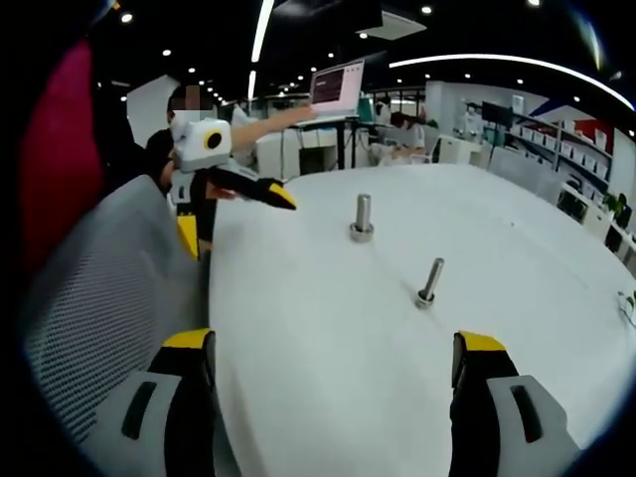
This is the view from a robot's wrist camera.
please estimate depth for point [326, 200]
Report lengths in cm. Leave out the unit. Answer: 44.1
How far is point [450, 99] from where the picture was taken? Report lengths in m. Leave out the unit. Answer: 3.001
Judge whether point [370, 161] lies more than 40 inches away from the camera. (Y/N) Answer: Y
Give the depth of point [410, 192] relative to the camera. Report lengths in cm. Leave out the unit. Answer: 48.2
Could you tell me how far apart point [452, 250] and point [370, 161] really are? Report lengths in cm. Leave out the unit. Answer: 230.5
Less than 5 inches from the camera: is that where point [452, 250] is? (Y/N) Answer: N
